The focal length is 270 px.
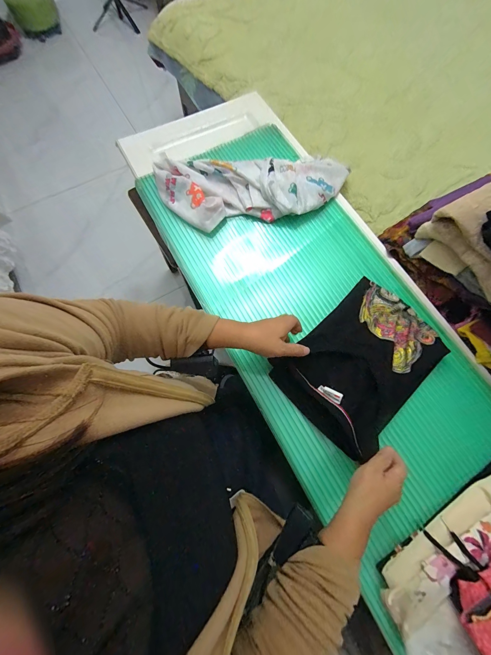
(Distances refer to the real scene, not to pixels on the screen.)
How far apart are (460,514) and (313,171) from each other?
733 millimetres

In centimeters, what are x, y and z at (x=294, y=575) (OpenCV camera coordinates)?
(6.1, 30.7, 33.0)

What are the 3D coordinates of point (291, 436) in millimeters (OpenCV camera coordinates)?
(82, 195, 477)

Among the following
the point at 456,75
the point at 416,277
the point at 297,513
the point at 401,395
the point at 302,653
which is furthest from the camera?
the point at 456,75

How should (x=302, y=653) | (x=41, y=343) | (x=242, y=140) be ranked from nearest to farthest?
(x=41, y=343)
(x=302, y=653)
(x=242, y=140)

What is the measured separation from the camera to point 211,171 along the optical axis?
64.1 centimetres

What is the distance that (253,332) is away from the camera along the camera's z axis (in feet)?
1.36

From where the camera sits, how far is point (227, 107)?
751mm

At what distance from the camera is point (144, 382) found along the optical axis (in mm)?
247

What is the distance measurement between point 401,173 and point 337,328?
0.53 meters

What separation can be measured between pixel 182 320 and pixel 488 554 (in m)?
0.56

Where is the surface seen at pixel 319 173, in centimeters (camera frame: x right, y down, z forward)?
(17.9, -37.4, 64.9)

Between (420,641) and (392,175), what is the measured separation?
94.3 centimetres

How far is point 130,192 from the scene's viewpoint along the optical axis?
0.83m

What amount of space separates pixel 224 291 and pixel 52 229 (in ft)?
3.71

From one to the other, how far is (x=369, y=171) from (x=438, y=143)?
8.82 inches

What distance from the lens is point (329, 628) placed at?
0.29m

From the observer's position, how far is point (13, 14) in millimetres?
1295

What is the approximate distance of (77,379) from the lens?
0.645 ft

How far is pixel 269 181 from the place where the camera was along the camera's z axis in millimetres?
608

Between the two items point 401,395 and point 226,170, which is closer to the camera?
point 401,395

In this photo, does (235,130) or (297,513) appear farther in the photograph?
(235,130)
